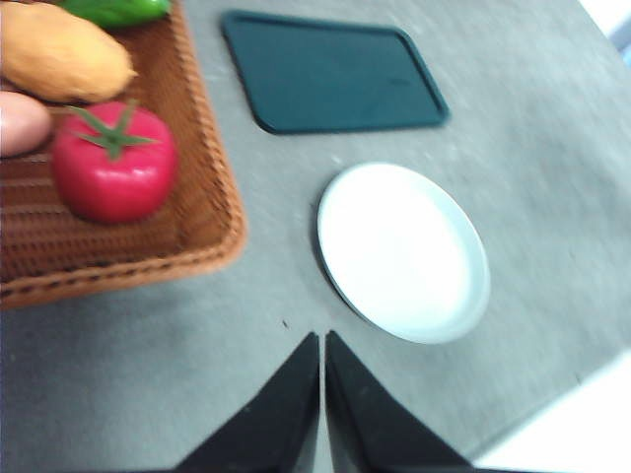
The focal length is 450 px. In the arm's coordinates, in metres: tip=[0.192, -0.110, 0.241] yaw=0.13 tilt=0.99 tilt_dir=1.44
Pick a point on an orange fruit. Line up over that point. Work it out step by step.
Orange fruit: pixel (61, 54)
Going straight down, the gripper lands at: (204, 457)
Offset right in the picture: about -0.144 m
Offset up in the picture: about 0.239 m
Picture right, in the arm's axes = (cos(yaw), sin(yaw)) = (cos(0.13), sin(0.13)) = (0.992, 0.130)
Picture up, in the arm's axes = (-sin(yaw), cos(yaw)) = (-0.130, 0.992)
Move = offset right * picture right + offset up * picture up = -0.144 * (0.992, 0.130) + 0.239 * (-0.130, 0.992) = (-0.174, 0.218) m
New position = tip + move = (0.192, -0.110) + (-0.174, 0.218) = (0.018, 0.108) m
Distance to move = sqrt((-0.174)^2 + 0.218^2) = 0.279 m
Lined up before moving (within 0.02 m)? 0.279 >= 0.02, so no
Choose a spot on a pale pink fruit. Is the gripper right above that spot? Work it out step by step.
Pale pink fruit: pixel (21, 119)
Going straight down, the gripper lands at: (204, 457)
Offset right in the picture: about -0.158 m
Offset up in the picture: about 0.190 m
Picture right, in the arm's axes = (cos(yaw), sin(yaw)) = (cos(0.13), sin(0.13)) = (0.992, 0.130)
Picture up, in the arm's axes = (-sin(yaw), cos(yaw)) = (-0.130, 0.992)
Move = offset right * picture right + offset up * picture up = -0.158 * (0.992, 0.130) + 0.190 * (-0.130, 0.992) = (-0.181, 0.168) m
New position = tip + move = (0.192, -0.110) + (-0.181, 0.168) = (0.011, 0.058) m
Distance to move = sqrt((-0.181)^2 + 0.168^2) = 0.247 m
Lined up (within 0.02 m)? 0.247 >= 0.02, so no
